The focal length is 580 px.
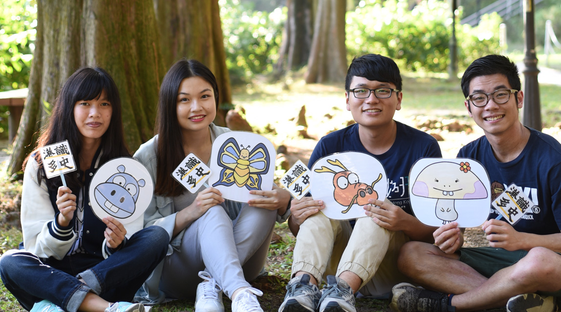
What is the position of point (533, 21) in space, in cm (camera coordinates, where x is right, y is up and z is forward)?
(248, 131, 564)

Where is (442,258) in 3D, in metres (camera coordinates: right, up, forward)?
(0.66, -0.42, 2.33)

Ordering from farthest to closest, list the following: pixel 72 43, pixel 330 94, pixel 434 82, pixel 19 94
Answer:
pixel 434 82 → pixel 330 94 → pixel 19 94 → pixel 72 43

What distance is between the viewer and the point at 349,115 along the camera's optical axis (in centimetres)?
803

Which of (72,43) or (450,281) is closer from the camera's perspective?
(450,281)

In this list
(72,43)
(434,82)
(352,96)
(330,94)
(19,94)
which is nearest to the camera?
(352,96)

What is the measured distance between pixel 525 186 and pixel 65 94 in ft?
6.35

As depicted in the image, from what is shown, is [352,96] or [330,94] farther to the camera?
[330,94]

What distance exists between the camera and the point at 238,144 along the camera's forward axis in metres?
2.69

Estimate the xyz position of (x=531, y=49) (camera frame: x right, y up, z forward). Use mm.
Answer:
(2486, 1056, 5709)

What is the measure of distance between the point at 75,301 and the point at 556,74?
52.5 feet

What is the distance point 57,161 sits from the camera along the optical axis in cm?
235

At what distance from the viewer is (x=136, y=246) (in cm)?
233

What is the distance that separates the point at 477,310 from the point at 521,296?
0.71ft

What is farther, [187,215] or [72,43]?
[72,43]

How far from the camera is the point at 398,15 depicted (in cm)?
1499

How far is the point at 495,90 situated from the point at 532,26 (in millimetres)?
3880

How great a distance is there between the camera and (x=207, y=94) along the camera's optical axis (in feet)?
8.65

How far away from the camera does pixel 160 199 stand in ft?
8.68

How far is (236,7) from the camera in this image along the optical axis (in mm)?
17704

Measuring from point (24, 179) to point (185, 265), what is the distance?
0.75 meters

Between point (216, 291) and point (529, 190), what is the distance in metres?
1.32

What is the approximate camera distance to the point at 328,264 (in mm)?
2550
